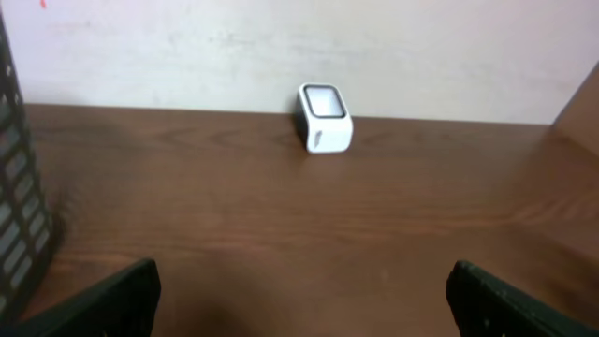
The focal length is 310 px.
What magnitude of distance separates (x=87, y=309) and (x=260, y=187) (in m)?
0.397

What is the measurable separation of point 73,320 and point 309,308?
0.299 m

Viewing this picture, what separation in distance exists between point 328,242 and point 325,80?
367mm

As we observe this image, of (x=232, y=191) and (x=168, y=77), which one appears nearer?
(x=232, y=191)

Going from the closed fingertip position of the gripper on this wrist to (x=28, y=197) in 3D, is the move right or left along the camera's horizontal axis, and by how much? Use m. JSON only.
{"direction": "left", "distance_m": 0.228}

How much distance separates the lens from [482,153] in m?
0.692

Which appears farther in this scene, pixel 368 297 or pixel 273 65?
pixel 273 65

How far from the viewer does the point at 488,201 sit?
0.548m

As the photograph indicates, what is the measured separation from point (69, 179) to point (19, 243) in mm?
183

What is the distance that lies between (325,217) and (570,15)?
76.9 centimetres

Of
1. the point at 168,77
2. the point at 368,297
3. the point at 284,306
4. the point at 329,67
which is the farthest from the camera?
the point at 329,67

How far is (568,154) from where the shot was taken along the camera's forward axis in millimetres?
782

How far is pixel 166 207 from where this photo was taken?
40.2cm

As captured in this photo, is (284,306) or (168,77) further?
(168,77)

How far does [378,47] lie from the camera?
62.3cm

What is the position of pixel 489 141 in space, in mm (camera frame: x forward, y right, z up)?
(749, 466, 68)

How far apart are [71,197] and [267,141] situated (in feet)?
1.003

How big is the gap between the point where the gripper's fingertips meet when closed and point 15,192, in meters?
0.262

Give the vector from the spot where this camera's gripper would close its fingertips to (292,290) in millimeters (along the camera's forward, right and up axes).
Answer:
(249, -9, -104)

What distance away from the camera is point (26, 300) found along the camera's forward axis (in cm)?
28.1

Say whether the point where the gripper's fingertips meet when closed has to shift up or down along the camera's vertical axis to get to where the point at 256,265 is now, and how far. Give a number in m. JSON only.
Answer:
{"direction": "down", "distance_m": 0.081}

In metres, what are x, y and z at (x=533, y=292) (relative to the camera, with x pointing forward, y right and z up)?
(0.404, 0.313, -0.166)

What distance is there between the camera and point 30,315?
0.276 m

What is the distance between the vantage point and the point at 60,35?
479 millimetres

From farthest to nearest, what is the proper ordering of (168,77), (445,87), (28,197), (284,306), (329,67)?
(445,87) > (329,67) > (168,77) > (284,306) > (28,197)

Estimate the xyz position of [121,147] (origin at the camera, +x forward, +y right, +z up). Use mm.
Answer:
(478, -285, 34)

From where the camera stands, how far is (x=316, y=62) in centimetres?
61.0
